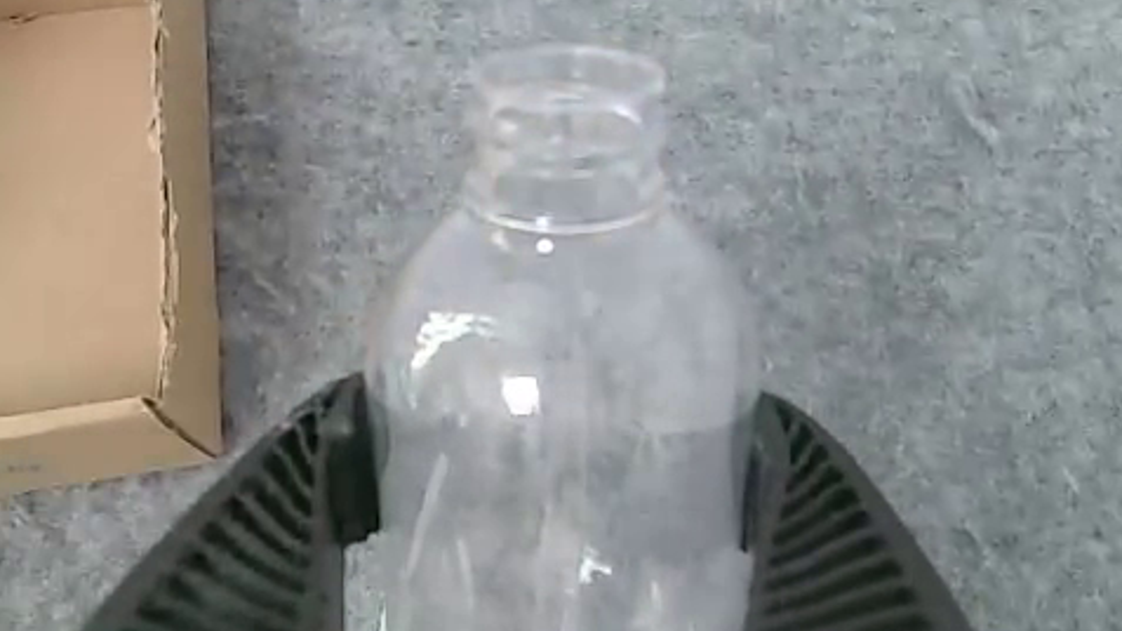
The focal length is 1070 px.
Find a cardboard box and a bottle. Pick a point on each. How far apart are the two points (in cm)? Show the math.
Cardboard box: at (19, 22), depth ≈ 33.2 cm
Bottle: at (563, 359), depth ≈ 12.3 cm
Difference in the image plane ≈ 18.3 cm
Depth difference = 33.2 − 12.3 = 20.9 cm
Total distance = √(difference in the image plane² + depth difference²) = √(18.3² + 20.9²) = 27.8 cm
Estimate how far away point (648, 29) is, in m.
0.320
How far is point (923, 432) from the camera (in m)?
0.269
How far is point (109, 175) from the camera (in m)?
0.310
